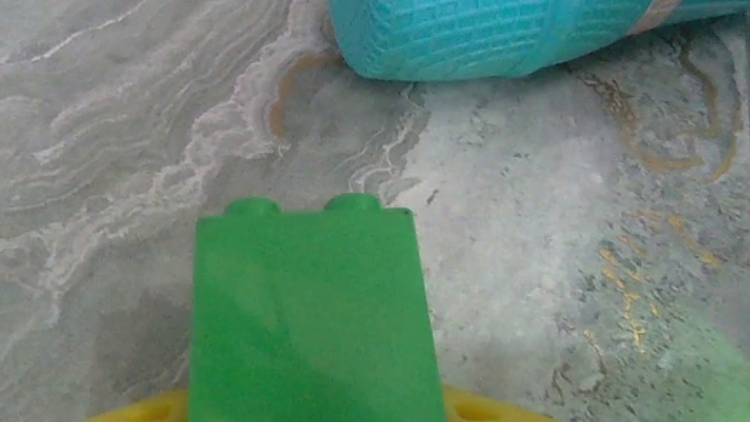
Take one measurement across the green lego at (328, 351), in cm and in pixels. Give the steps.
True span: about 3.2 cm
Edge pixels: (191, 358), (433, 346)
Span in pixels = sqrt((433 - 191)^2 + (358 - 346)^2) = 242 px
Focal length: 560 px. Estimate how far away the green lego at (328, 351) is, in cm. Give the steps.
Distance = focal length * true span / span in pixels = 560 * 3.2 / 242 = 7.4 cm
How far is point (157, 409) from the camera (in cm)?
8.1
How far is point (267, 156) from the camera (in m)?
0.12
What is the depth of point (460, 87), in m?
0.14
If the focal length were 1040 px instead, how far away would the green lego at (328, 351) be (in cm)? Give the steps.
Distance = focal length * true span / span in pixels = 1040 * 3.2 / 242 = 13.8 cm
